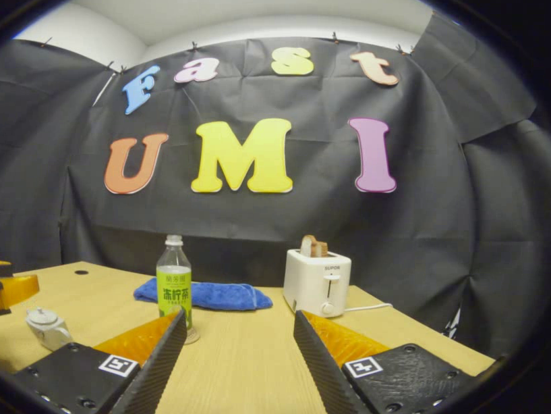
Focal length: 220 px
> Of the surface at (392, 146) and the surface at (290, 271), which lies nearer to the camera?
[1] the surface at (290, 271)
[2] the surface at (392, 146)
[1]
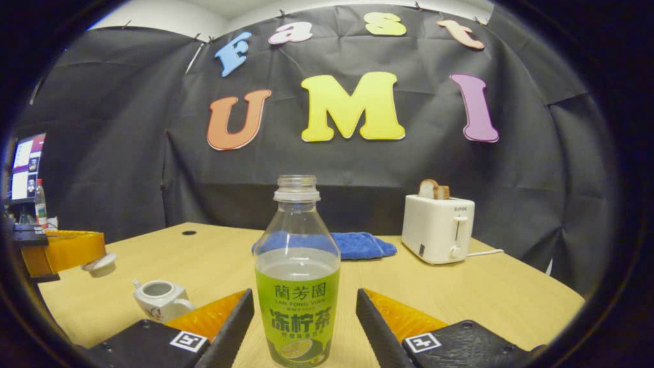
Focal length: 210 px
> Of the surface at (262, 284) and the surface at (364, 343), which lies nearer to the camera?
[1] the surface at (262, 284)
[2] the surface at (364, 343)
[1]
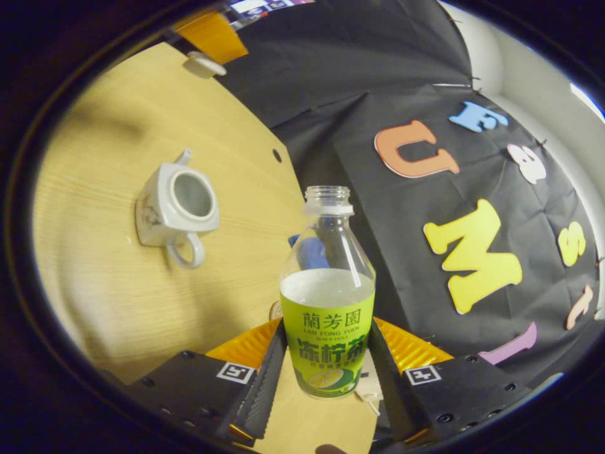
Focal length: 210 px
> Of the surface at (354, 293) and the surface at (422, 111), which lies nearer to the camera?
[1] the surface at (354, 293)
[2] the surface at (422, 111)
[1]
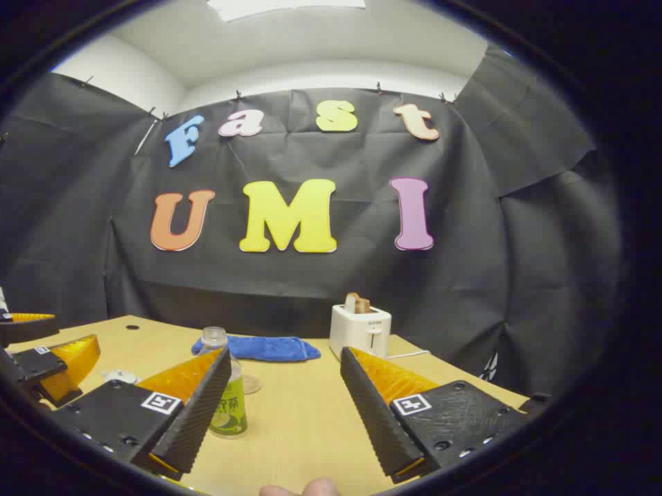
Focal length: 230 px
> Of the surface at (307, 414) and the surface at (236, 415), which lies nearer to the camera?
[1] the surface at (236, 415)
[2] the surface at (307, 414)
[1]
